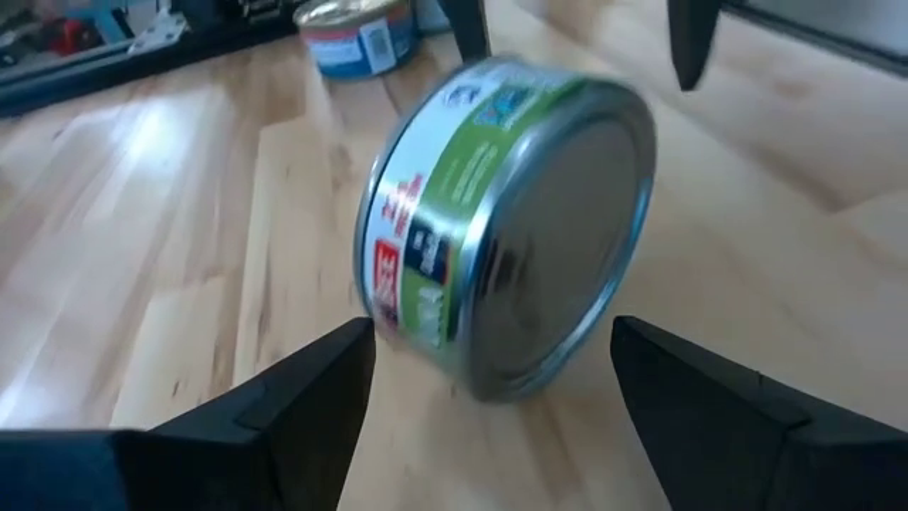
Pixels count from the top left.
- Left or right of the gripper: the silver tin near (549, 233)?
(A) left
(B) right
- B
